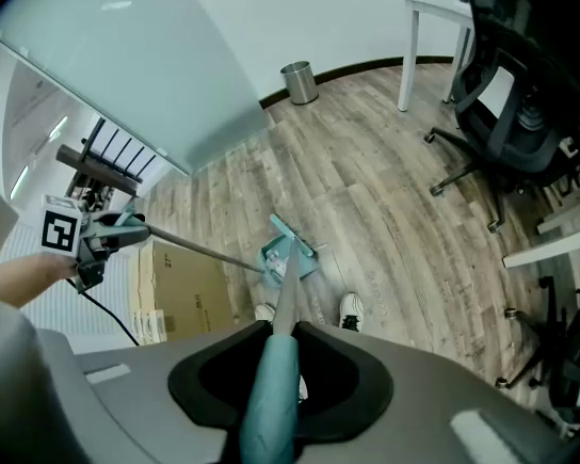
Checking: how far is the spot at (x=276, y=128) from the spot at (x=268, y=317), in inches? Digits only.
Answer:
50.7
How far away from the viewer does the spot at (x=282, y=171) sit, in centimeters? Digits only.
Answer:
98.3
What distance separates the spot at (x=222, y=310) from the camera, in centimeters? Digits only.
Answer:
73.2
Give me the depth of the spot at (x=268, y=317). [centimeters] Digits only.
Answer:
69.6
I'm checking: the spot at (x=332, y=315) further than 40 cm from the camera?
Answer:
Yes
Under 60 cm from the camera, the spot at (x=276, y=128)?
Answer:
No
